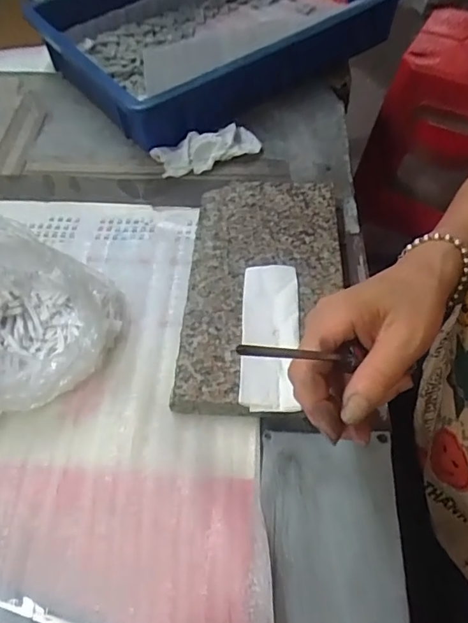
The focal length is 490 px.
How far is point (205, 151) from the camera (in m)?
0.533
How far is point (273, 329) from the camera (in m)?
0.384
